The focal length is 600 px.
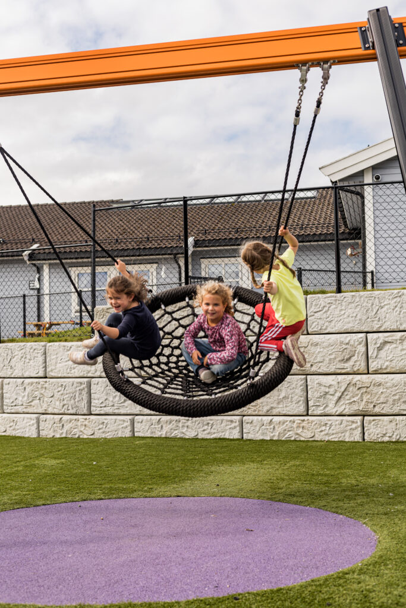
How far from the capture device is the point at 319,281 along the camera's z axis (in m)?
7.37

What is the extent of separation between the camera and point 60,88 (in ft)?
9.48

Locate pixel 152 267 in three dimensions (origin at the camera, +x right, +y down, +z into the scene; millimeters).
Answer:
(-857, -620, 10172)

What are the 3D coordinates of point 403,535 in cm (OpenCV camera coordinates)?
(101, 117, 303)

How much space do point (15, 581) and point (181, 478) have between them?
197 centimetres

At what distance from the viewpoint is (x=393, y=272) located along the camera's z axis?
6852 millimetres

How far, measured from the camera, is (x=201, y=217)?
478 inches

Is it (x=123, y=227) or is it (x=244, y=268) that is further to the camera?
(x=123, y=227)

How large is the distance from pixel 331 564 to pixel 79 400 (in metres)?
3.90

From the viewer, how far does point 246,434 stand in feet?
18.7

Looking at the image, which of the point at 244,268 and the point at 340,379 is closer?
the point at 340,379

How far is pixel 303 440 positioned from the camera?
5559 millimetres

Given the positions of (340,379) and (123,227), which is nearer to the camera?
(340,379)

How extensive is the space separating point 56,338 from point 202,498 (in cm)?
331

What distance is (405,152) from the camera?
2.28 meters

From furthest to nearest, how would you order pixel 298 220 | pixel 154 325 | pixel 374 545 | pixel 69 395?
pixel 298 220 → pixel 69 395 → pixel 154 325 → pixel 374 545

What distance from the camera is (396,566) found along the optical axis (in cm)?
259

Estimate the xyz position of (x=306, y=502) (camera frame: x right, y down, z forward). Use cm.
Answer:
(65, 125, 379)

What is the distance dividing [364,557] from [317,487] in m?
1.36

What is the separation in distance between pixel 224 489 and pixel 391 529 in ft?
4.34

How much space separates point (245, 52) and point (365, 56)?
53 centimetres

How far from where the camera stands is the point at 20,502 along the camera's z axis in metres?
3.98

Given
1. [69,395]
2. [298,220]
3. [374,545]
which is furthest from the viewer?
[298,220]
